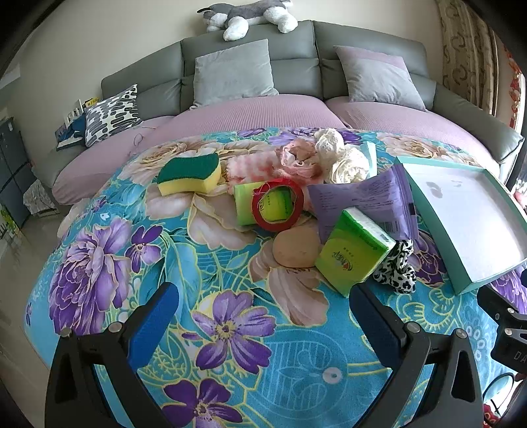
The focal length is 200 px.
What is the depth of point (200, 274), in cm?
19.6
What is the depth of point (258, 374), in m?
0.125
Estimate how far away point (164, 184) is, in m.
0.280
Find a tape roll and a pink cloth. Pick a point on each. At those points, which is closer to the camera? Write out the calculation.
Tape roll: at (259, 194), depth ≈ 20.8 cm
Pink cloth: at (370, 116), depth ≈ 53.0 cm
Comparison: 20.8 < 53.0
Closer to the camera: tape roll
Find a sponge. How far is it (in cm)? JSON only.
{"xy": [198, 174], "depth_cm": 27.6}
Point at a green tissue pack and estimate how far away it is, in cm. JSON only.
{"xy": [357, 244], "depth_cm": 14.0}
